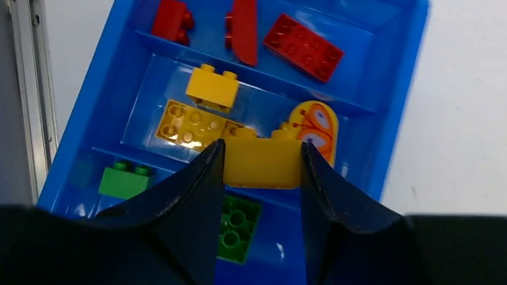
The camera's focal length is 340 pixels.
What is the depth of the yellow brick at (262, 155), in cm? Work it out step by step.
Physical size ≈ 1.9 cm
Opposite edges: (261, 187), (263, 137)
Size in the image = √((263 − 261)² + (187 − 137)²) = 50 px
Depth = focal length × physical size / size in the image = 340 × 1.9 / 50 = 12.9 cm
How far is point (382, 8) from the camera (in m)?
0.266
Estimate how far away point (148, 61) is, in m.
0.281
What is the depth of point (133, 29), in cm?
22.6
